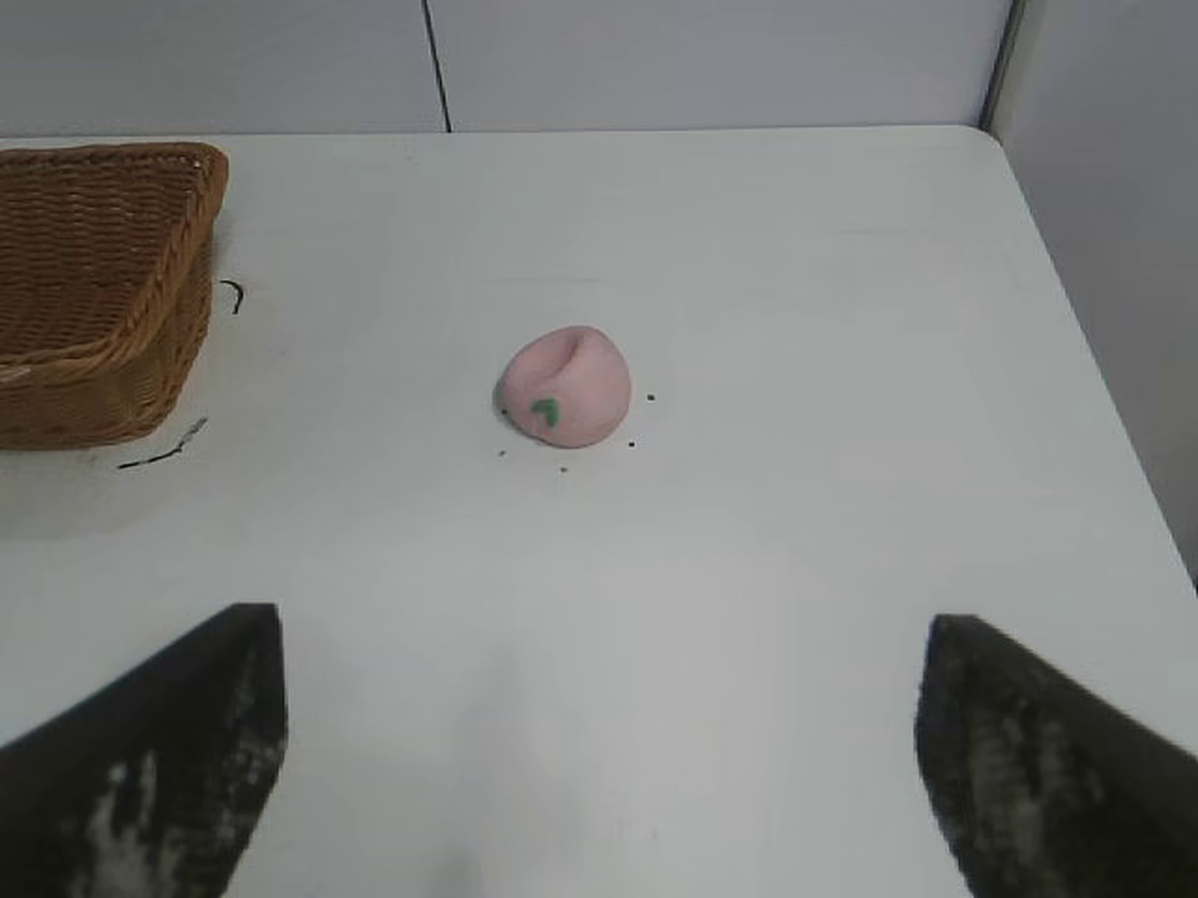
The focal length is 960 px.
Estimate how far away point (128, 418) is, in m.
0.479
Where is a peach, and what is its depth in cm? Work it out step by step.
Pixel: (564, 388)
Endpoints: (524, 433), (613, 344)
Size in the image = sqrt((613 - 524)^2 + (433 - 344)^2) = 126 px
Real size ≈ 6.3 cm
Distance from the camera = focal length * real size / size in the image = 960 * 6.3 / 126 = 48.0 cm
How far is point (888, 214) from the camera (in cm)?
62.6
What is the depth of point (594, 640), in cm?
41.7
